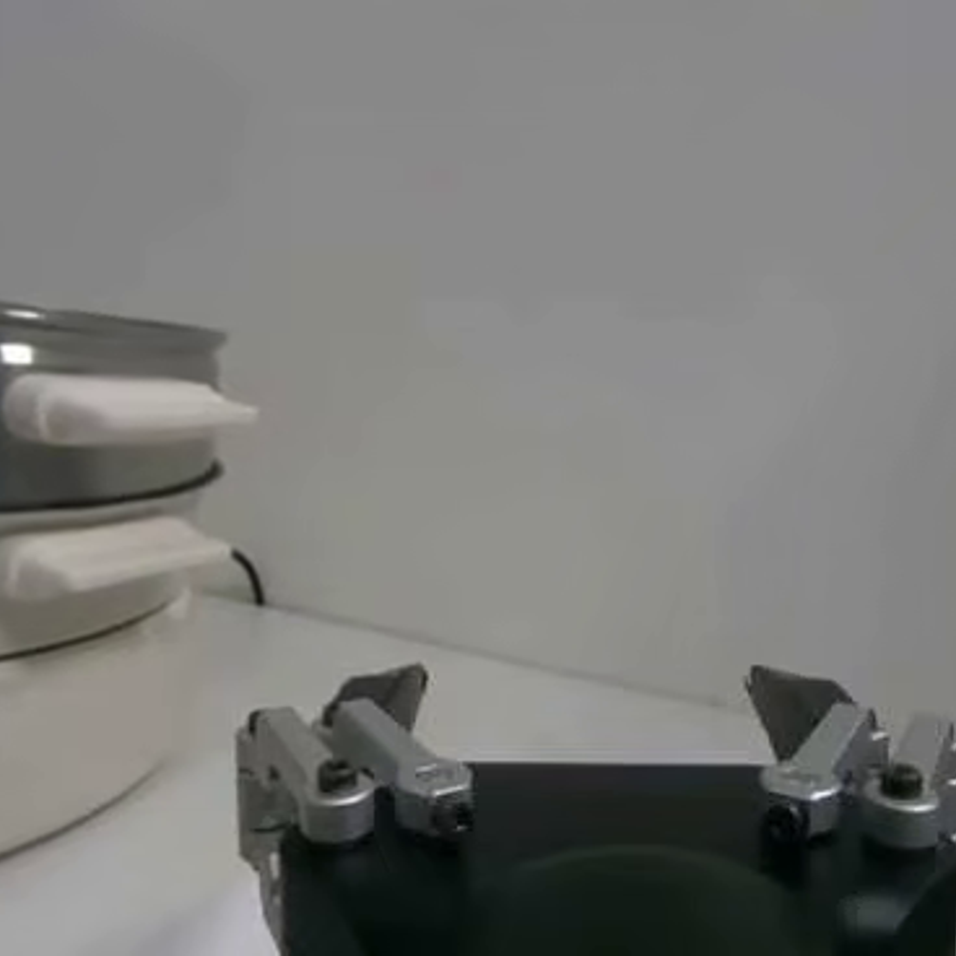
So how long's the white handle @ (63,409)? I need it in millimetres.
About 99 millimetres.

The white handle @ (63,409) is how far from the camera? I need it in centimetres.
Somewhere near 29.6 centimetres.

